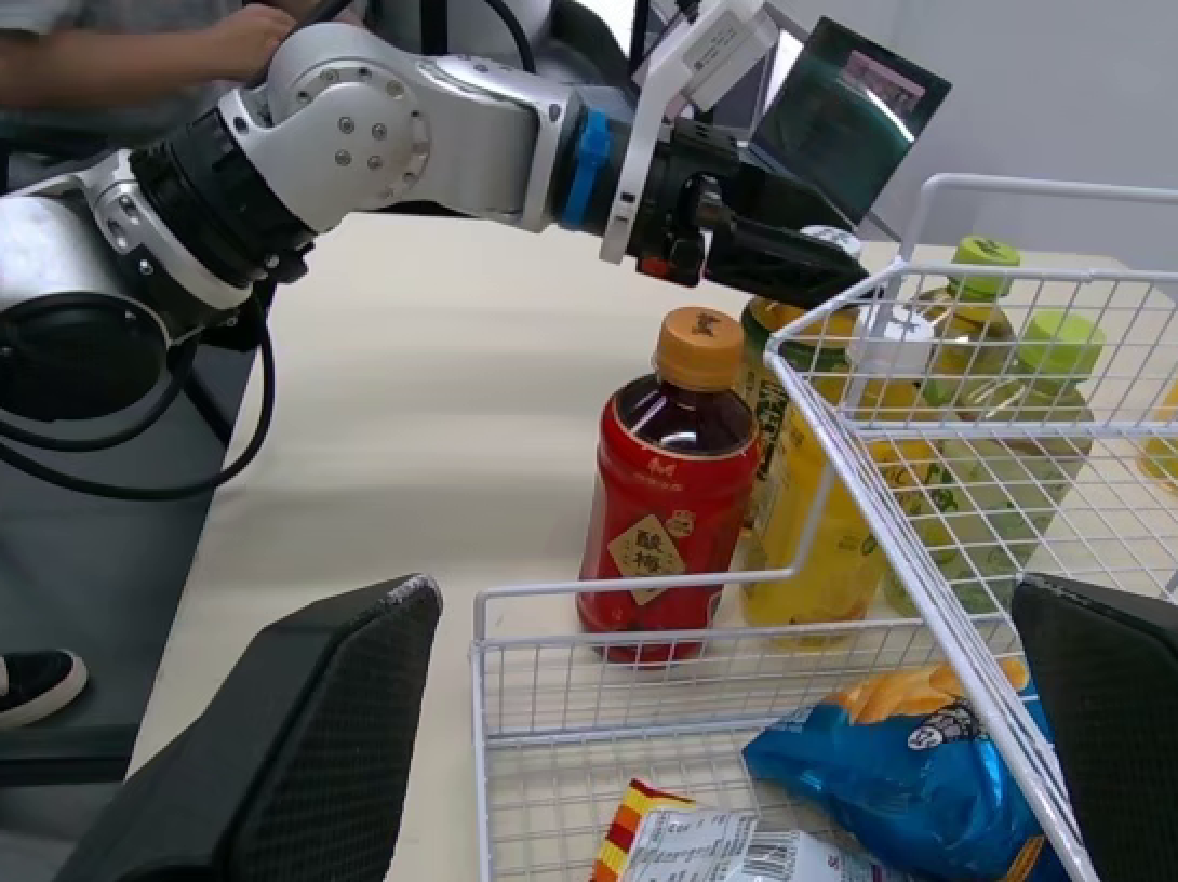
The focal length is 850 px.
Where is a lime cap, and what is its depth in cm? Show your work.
Location: (1062, 344)
Edge pixels: (1025, 333), (1097, 357)
Apparent span = sqrt((1097 - 1025)^2 + (357 - 333)^2) = 76 px
Actual span: about 3.0 cm
Depth = focal length * actual span / apparent span = 850 * 3.0 / 76 = 33.6 cm
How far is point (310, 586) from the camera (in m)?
0.380
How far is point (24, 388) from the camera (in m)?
0.311
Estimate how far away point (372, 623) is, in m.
0.080
